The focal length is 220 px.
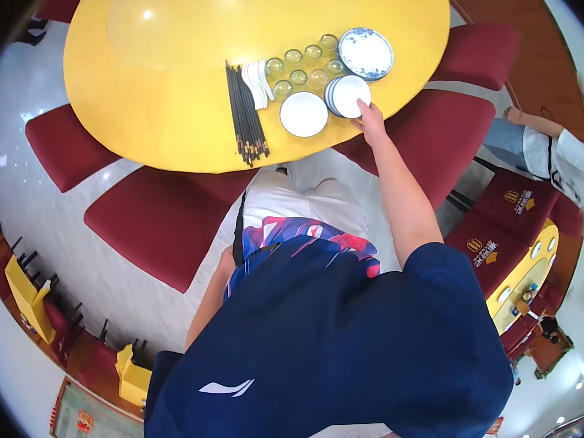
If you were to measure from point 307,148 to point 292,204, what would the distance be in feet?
0.572

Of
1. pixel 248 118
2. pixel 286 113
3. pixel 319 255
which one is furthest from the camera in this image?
pixel 248 118

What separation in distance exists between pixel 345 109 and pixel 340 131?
10.8 centimetres

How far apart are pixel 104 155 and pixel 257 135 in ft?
2.112

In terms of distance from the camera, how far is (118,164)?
1.221 metres

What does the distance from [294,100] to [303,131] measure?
8.1cm

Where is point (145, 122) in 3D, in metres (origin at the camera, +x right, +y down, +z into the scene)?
(-0.469, -0.307, 0.553)

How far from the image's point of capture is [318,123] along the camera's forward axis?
0.506 meters

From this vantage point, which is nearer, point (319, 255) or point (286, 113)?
point (319, 255)

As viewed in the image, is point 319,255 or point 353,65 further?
point 353,65

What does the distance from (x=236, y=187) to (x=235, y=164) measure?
0.918 ft

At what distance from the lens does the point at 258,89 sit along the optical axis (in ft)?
1.701

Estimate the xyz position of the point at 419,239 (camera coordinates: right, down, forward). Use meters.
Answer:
(0.200, 0.031, 0.310)

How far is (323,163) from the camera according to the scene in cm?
141.5

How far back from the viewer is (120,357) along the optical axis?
1556 millimetres

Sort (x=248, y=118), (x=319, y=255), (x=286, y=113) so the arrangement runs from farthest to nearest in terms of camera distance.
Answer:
(x=248, y=118) > (x=286, y=113) > (x=319, y=255)

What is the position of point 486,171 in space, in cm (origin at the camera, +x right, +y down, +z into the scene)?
(179.6, -46.0, 146.5)

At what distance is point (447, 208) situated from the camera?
155.8 centimetres

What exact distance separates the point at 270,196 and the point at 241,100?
0.285 metres

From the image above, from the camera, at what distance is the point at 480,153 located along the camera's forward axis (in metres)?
1.219

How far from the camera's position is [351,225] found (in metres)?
0.593

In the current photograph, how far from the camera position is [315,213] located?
0.568m
